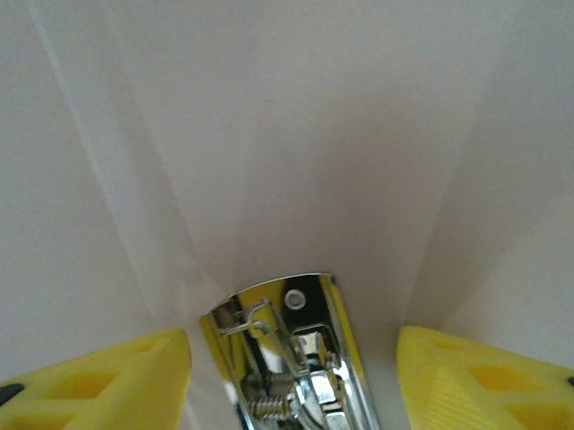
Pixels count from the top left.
<question>Compute the x-y correction (end-effector frame, no approach) needed to point the gripper at the metal clip at (287, 358). I need it in mm. Format: JSON Count right and down as positive.</question>
<answer>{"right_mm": -2, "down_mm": 7}</answer>
